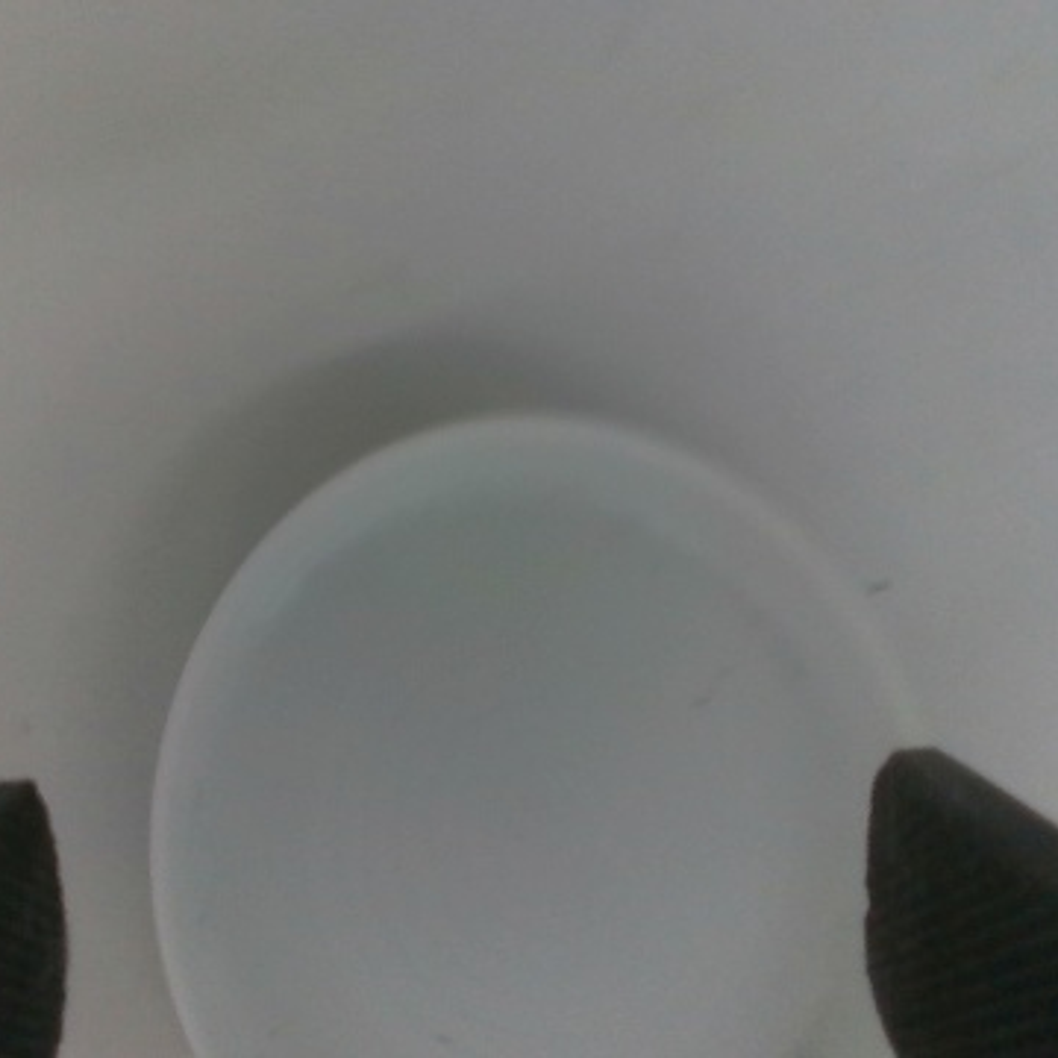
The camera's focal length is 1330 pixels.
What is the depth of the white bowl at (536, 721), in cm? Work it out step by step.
True size ≈ 19.6 cm
Opposite edges: (166, 737), (918, 737)
Size in the image = 918 - 166 = 752 px
Distance from the camera = focal length * true size / size in the image = 1330 * 19.6 / 752 = 34.7 cm
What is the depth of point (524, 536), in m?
0.34
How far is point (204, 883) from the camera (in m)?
0.29
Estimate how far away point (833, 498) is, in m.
0.38
